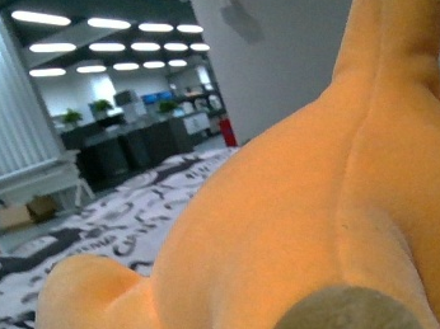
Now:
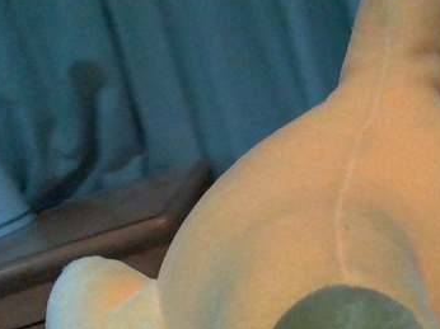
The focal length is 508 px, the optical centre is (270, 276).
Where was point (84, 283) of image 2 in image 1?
moved
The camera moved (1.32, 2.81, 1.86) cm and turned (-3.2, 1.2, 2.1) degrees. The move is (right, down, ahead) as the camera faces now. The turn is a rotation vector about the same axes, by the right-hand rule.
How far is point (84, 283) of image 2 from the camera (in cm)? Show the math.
In image 1: it moved, so can't triangulate
Depth ≈ 17.3 cm
